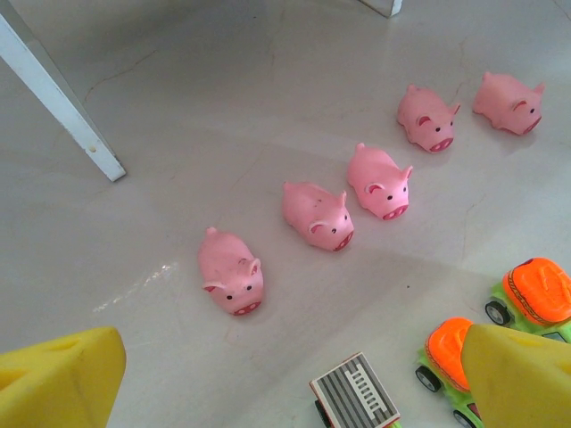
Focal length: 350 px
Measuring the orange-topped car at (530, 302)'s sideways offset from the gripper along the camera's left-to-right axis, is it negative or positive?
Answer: Positive.
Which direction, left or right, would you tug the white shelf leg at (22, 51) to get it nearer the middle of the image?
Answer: Right.
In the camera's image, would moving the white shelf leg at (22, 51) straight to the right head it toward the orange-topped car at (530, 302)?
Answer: Yes.
